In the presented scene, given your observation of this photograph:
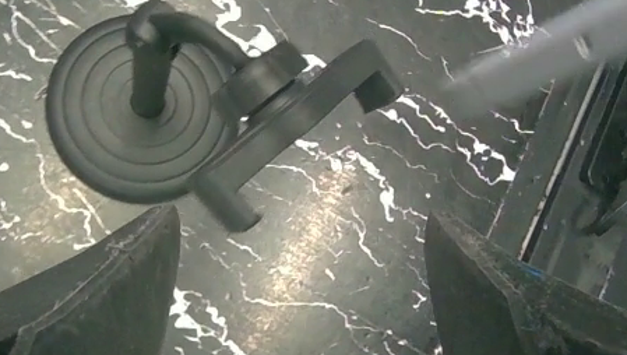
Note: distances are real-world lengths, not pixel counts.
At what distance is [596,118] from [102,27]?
1.183ft

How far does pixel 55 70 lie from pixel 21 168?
0.196 feet

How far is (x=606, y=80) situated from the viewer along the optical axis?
0.468 m

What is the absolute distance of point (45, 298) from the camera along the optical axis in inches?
3.45

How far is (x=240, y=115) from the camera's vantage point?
0.196 meters

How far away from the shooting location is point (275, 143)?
18.7cm

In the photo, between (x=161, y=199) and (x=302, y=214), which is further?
(x=302, y=214)

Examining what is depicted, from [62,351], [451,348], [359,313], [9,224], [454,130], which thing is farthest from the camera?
[454,130]

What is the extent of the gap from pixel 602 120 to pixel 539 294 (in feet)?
1.367

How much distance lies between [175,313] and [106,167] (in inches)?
3.73

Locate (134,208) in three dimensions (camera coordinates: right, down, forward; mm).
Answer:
(-105, 18, 357)

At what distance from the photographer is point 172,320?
35.7cm

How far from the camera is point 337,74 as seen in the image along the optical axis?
0.633 ft

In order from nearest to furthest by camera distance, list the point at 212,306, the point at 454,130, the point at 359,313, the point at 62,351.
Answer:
1. the point at 62,351
2. the point at 212,306
3. the point at 359,313
4. the point at 454,130

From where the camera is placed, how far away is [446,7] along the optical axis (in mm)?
433

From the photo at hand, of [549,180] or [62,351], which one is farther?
[549,180]

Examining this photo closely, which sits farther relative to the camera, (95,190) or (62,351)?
(95,190)

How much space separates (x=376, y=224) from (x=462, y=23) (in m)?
0.162

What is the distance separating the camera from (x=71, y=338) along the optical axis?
0.272 ft

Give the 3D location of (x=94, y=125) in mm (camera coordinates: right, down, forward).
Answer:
(-128, -31, 353)

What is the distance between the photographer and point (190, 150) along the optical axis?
14.48 inches

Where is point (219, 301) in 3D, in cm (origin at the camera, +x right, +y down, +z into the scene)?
(-5.6, 7.4, 36.6)

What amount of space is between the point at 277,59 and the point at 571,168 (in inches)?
13.07
